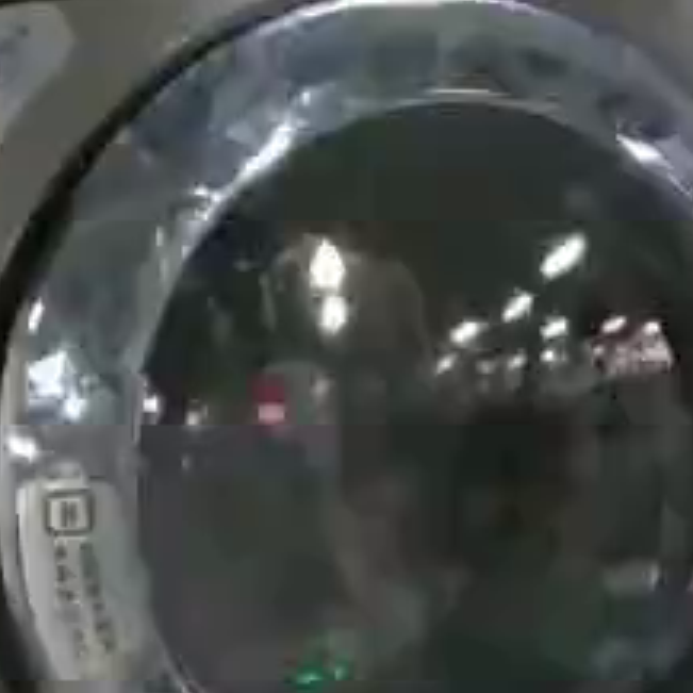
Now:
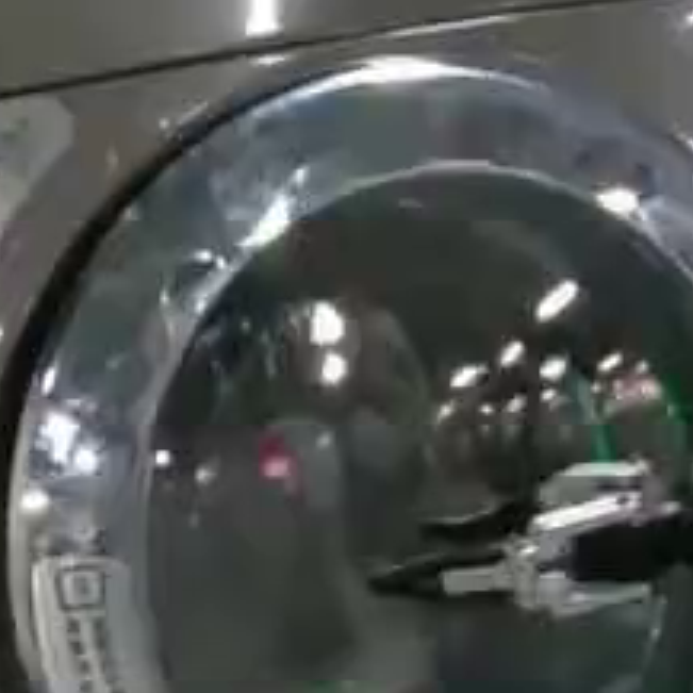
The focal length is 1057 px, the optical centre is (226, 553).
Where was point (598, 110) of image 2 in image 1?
[616, 47]
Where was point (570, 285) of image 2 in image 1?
[576, 240]
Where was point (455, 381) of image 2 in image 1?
[455, 335]
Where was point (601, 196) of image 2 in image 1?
[615, 137]
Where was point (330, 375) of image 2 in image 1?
[330, 319]
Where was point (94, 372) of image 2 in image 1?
[85, 300]
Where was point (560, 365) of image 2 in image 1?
[561, 326]
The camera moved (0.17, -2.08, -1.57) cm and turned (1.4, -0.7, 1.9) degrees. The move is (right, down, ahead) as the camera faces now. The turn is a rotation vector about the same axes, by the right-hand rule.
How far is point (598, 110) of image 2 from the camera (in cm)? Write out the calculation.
Same point in image 1: (616, 47)
Lens distortion: small
Without the rotation = (616, 47) rotated by (-1.4, 0.7, -1.9) degrees = (610, 64)
Shift in y = 64 - 110 = -46 px
Pixels from centre = 64 - 553 = -489 px
Depth = (focal length * move down - pixels from centre * move ahead) / shift = (1057 * (-2.08) - (-489) * (-1.57)) / (-46) = (-2198.56 - 767.73) / (-46) = -2966.29 / (-46) = 64.5 cm
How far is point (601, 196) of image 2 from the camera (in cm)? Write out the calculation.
Same point in image 1: (615, 137)
Lens distortion: small
Without the rotation = (615, 137) rotated by (-1.4, 0.7, -1.9) degrees = (612, 152)
Shift in y = 152 - 196 = -44 px
Pixels from centre = 152 - 553 = -401 px
Depth = (focal length * move down - pixels from centre * move ahead) / shift = (1057 * (-2.08) - (-401) * (-1.57)) / (-44) = (-2198.56 - 629.57) / (-44) = -2828.13 / (-44) = 64.3 cm
